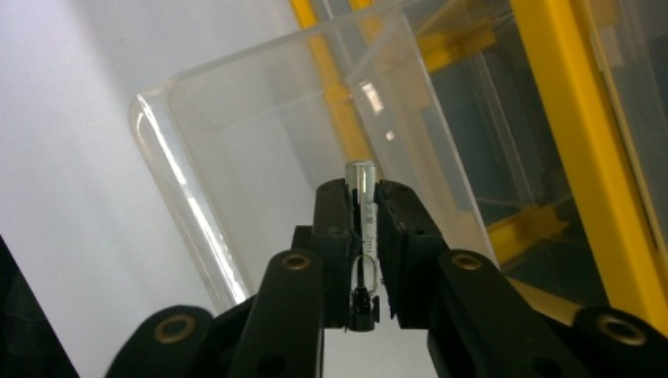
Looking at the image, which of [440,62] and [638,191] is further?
[440,62]

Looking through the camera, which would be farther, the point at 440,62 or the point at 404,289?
the point at 440,62

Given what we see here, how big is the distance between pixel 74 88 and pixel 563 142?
30.5cm

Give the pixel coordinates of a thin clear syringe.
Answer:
[363, 189]

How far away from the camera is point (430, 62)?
0.604 ft

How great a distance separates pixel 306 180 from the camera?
11.33 inches

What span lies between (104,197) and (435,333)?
269 mm

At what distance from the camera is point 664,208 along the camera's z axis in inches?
3.50

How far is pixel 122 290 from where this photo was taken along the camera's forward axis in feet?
0.852

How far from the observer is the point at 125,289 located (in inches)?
10.25

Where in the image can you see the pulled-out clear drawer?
(237, 142)

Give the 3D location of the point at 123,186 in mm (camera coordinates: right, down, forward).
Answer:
(-159, -2, 259)

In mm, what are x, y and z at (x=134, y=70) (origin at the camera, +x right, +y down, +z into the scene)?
(-151, -91, 259)

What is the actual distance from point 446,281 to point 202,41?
10.76 inches

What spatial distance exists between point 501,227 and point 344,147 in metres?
0.140

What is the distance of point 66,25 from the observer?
9.79 inches

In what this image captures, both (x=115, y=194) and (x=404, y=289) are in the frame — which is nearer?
(x=404, y=289)

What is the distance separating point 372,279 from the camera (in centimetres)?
9.2

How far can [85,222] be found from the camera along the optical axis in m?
0.254
